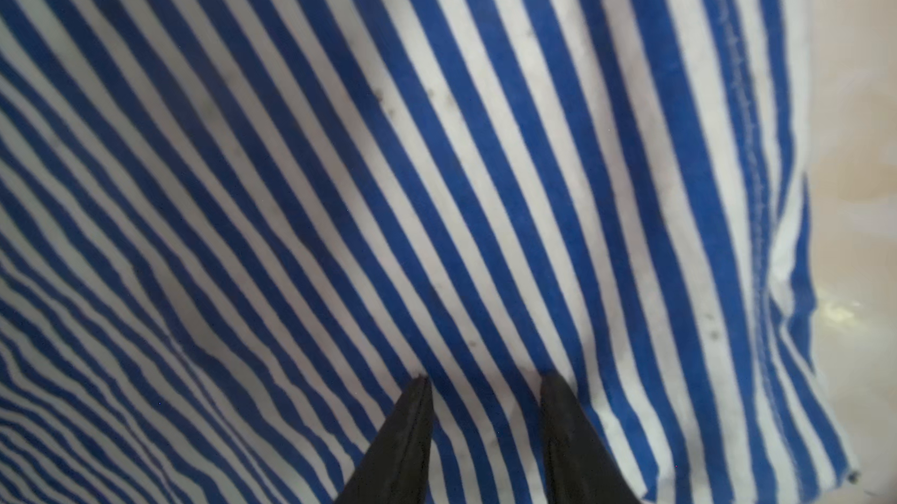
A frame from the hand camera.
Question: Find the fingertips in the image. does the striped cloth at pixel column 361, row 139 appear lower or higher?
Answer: higher

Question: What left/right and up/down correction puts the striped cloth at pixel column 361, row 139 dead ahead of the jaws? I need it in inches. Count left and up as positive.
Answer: (+1.0, +2.5)

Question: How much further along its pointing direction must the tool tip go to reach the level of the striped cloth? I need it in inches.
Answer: 0.4

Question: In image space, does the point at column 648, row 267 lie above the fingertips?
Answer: yes

